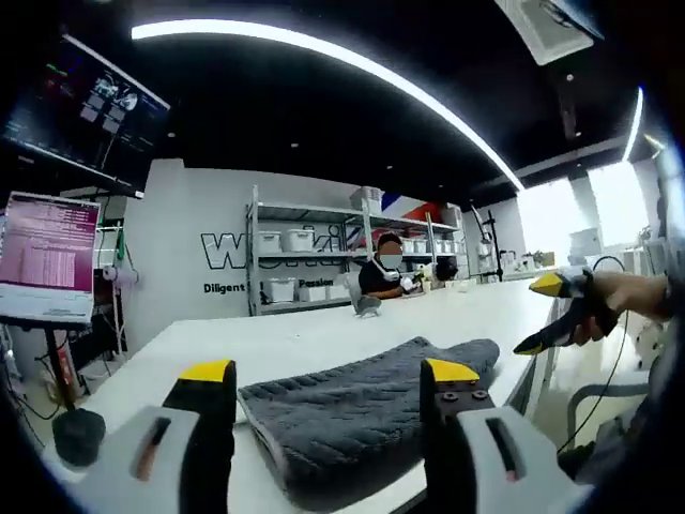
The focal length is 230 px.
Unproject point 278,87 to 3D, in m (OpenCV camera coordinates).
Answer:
(-0.549, -1.687, 1.701)

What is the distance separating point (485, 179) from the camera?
12.852ft

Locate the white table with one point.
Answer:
(321, 332)

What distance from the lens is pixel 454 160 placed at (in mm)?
3250

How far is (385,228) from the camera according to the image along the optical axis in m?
3.934

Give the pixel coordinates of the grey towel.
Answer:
(369,411)

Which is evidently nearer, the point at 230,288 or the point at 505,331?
the point at 505,331

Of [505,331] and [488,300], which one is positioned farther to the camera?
[488,300]

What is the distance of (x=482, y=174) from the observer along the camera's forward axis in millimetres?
3692

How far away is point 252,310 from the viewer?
2.609 metres

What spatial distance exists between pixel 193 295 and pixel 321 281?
177.7 centimetres

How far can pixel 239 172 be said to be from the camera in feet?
9.108

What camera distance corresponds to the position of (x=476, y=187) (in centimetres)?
434.0

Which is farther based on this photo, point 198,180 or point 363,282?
point 198,180

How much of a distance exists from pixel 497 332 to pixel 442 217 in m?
5.070

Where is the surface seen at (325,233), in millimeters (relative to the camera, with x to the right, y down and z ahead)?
(-131, -369, 3366)

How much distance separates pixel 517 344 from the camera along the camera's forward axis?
31.2 centimetres

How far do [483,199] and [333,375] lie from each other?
5842 millimetres

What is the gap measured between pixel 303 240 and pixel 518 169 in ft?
15.797
